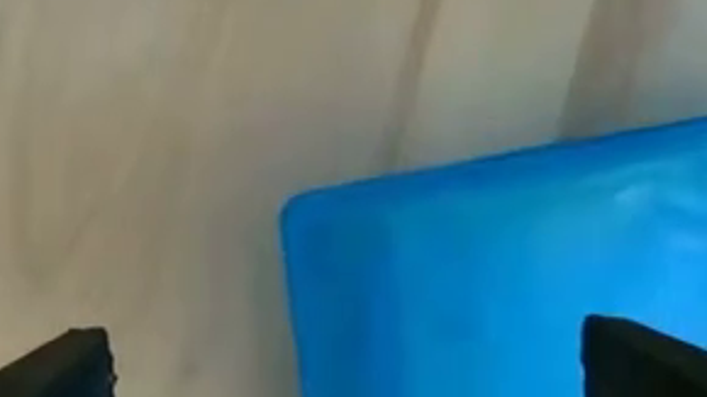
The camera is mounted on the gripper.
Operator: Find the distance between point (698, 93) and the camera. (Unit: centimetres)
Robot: 23.2 cm
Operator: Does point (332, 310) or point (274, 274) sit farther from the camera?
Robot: point (274, 274)
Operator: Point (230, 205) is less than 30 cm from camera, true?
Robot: yep
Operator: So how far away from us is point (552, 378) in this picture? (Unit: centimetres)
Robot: 18.0 cm
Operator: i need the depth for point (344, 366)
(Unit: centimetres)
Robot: 15.9 cm
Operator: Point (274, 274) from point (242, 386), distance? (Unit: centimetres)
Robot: 2.8 cm
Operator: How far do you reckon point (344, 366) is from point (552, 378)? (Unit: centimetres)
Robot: 5.0 cm
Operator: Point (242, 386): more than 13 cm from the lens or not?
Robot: yep
